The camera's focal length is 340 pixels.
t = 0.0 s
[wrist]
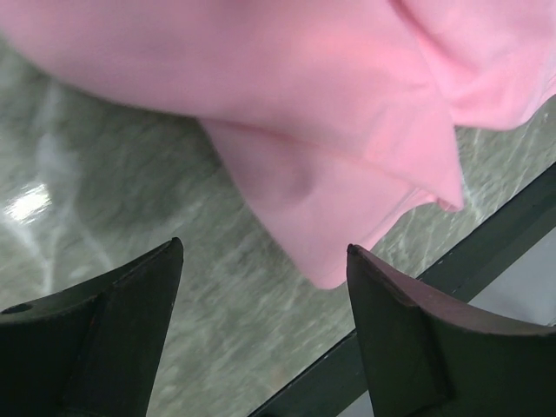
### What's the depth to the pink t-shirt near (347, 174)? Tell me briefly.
Roughly 178 millimetres.

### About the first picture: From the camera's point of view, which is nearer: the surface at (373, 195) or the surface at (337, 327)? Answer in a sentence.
It's the surface at (373, 195).

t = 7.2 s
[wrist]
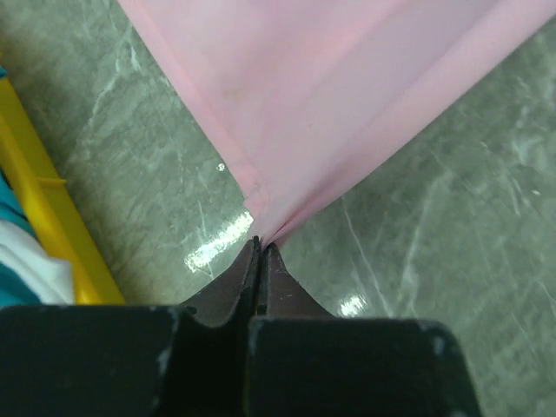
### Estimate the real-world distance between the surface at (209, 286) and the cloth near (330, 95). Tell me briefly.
Looks like 207 millimetres.

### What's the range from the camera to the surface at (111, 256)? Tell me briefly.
293 millimetres or so.

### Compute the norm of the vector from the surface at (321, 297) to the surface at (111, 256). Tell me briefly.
Around 183 millimetres.

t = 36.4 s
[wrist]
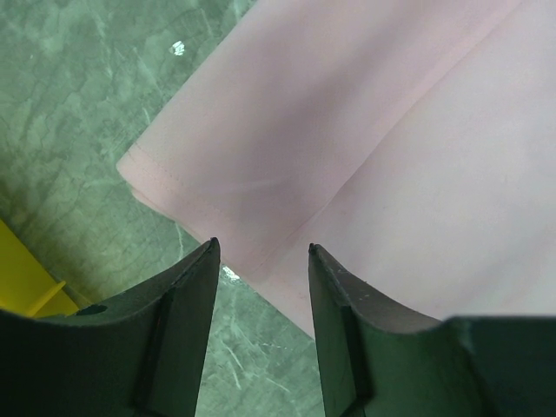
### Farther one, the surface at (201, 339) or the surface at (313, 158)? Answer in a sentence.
That's the surface at (313, 158).

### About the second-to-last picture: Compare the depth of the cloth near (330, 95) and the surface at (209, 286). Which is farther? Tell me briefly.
Farther: the cloth near (330, 95)

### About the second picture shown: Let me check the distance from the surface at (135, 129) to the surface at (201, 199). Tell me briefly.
About 83 millimetres apart.

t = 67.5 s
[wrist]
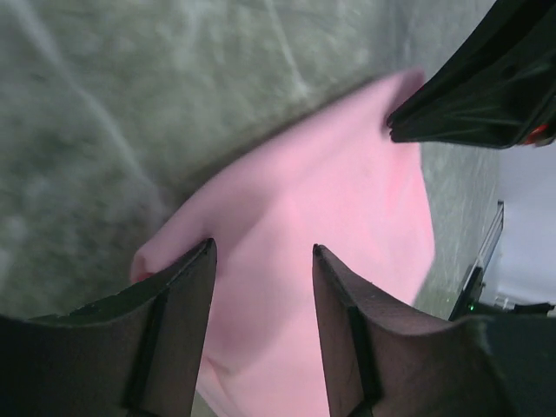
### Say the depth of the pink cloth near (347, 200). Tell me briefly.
Looks like 240 millimetres.

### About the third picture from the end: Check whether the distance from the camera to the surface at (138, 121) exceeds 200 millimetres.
yes

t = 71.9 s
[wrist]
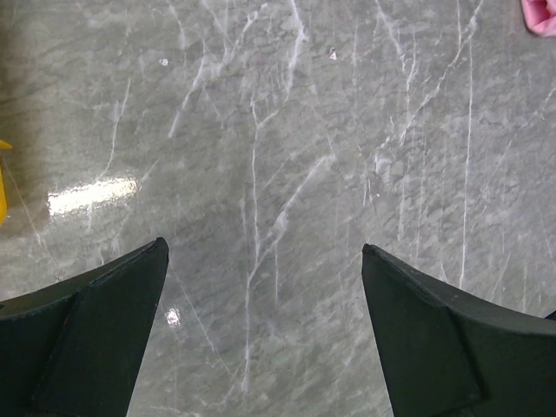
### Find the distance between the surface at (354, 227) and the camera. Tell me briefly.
Roughly 371 millimetres.

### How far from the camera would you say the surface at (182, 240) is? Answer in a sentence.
It's about 302 millimetres away.

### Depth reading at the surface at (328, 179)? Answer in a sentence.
The surface at (328, 179) sits about 360 millimetres away.

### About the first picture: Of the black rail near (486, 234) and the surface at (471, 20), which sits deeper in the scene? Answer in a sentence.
The black rail near (486, 234) is deeper.

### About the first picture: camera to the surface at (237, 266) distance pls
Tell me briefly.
Maybe 200 millimetres.

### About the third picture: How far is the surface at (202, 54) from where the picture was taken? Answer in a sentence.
That's 167 millimetres.

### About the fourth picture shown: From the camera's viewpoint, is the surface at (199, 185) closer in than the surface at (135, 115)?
no

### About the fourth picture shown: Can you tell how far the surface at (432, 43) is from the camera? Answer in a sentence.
That's 333 millimetres.

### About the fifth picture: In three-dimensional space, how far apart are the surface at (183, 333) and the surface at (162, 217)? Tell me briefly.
Estimated: 104 millimetres.

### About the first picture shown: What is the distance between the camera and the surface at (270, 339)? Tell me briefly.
Estimated at 253 millimetres.

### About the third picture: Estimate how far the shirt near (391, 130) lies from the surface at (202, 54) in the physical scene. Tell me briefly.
Looks like 106 millimetres.

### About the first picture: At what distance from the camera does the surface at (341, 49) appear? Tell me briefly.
Estimated at 141 millimetres.

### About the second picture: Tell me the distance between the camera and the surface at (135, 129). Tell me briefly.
About 290 millimetres.

